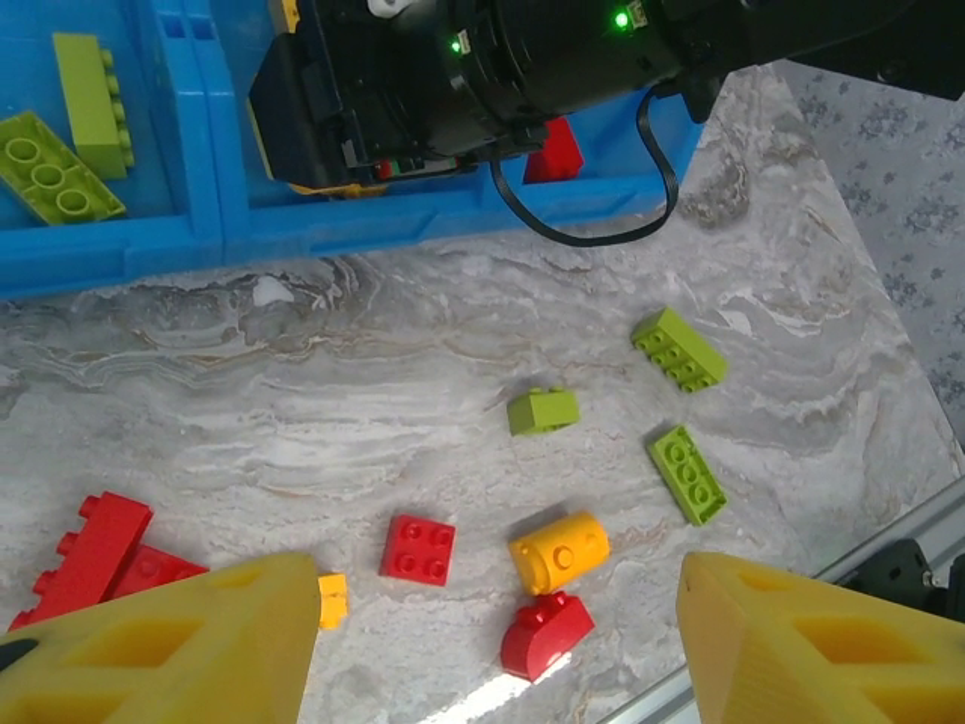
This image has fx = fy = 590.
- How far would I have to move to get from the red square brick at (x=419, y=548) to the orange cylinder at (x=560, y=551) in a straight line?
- 7.7 cm.
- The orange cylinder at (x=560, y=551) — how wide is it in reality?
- 3.3 cm.
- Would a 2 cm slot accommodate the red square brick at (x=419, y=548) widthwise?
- No.
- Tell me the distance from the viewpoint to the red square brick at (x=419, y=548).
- 30.8 cm.
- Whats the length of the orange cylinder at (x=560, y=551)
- 5.5 cm.
